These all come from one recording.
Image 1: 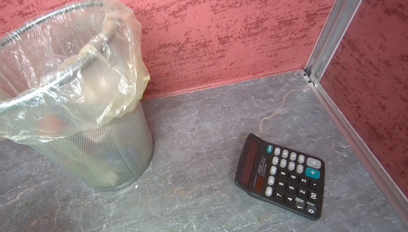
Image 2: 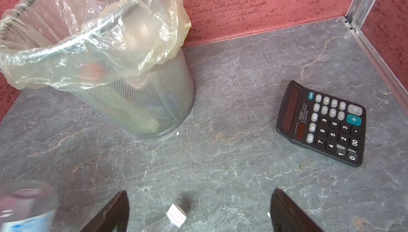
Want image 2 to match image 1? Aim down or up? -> up
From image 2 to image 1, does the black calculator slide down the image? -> yes
